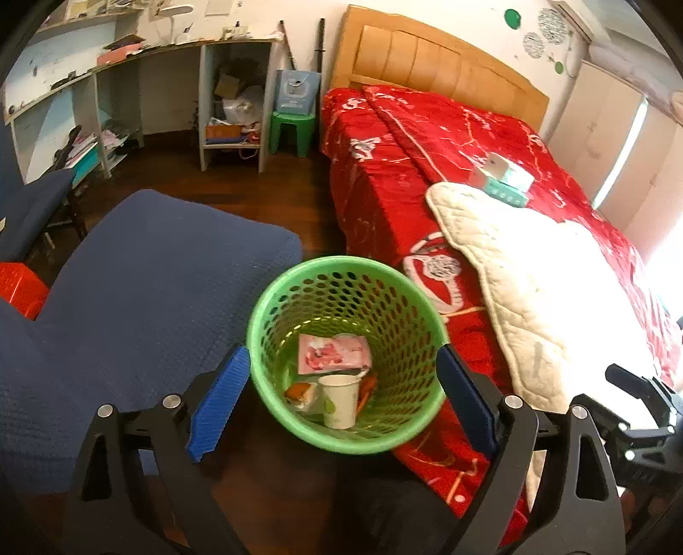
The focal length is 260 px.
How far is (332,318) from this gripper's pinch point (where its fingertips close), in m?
0.371

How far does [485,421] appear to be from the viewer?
0.208 feet

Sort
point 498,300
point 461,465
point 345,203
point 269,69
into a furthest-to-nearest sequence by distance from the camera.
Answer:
point 269,69
point 345,203
point 498,300
point 461,465

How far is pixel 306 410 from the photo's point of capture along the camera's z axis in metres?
0.401

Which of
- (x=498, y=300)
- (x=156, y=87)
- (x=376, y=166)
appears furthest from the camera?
(x=156, y=87)

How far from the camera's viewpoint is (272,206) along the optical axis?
3.857 ft

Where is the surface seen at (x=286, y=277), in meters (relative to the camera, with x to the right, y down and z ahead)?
(-0.075, 0.002, 0.345)

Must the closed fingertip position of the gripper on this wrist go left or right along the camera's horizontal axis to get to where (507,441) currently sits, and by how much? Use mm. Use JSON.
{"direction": "right", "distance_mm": 45}

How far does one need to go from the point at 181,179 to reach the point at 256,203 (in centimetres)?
52.6

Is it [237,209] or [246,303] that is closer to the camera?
[246,303]

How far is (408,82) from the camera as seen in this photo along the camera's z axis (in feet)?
4.240

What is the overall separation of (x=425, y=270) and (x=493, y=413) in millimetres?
383

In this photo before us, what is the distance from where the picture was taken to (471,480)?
20.9 cm

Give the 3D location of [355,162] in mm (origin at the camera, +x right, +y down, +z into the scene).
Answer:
(35, -336, 736)

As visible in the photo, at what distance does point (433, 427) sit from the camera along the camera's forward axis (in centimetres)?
29.9

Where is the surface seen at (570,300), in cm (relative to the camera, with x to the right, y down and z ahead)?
(41.5, 4.5, 34.8)

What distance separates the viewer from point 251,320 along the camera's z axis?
300 mm

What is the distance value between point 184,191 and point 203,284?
1.120 metres

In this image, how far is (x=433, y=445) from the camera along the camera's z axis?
0.966ft

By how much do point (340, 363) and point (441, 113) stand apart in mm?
1292

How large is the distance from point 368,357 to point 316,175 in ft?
3.984

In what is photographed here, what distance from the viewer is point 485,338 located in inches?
12.87

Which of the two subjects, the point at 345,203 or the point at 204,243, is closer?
the point at 204,243

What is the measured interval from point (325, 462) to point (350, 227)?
26.07 inches

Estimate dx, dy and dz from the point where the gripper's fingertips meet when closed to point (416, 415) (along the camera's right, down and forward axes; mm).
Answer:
(91, 138, 156)

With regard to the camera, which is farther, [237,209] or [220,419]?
[237,209]

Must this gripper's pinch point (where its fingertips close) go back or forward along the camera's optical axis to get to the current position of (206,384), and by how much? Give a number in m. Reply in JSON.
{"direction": "back", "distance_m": 0.051}
